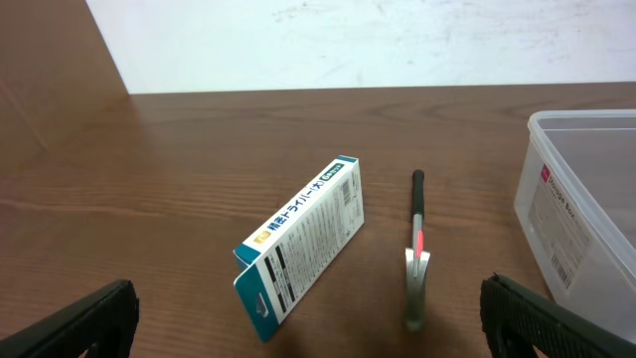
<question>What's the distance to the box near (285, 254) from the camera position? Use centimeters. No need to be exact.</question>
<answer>23 centimeters</answer>
